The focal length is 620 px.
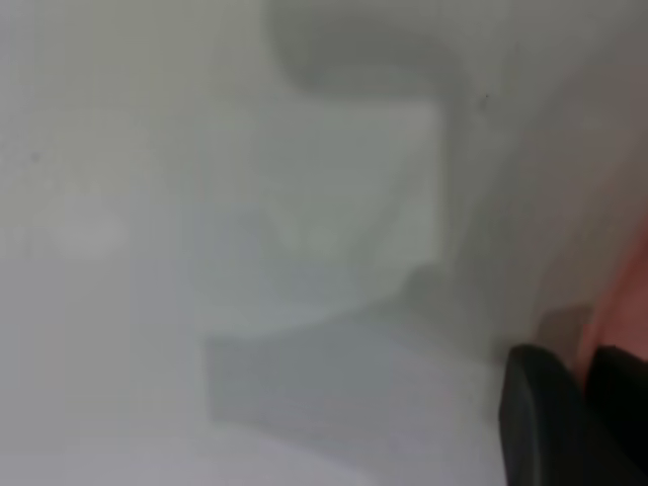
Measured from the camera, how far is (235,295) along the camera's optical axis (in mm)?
140

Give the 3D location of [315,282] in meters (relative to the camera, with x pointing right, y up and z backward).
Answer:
(-0.003, -0.007, -0.137)

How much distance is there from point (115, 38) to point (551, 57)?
88mm

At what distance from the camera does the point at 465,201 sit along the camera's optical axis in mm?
129

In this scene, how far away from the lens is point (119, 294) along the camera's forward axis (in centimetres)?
14.4

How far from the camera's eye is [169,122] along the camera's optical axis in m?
0.133

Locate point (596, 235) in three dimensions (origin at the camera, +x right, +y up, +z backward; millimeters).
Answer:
(54, 3, -127)

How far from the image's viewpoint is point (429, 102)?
12.5cm

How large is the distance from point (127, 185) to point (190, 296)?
0.093 feet

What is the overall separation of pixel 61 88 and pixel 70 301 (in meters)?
0.048

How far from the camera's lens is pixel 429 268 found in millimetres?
133

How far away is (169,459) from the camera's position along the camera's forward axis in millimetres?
152

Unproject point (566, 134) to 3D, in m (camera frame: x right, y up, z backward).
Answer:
(0.046, 0.023, -0.123)

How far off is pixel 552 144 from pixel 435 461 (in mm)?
75

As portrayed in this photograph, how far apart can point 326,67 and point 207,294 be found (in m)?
0.056

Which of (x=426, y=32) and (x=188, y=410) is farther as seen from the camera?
(x=188, y=410)

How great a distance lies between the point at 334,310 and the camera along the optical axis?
0.138m

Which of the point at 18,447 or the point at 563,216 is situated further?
the point at 18,447

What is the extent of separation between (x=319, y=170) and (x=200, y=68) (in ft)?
0.106

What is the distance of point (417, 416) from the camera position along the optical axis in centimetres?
14.1
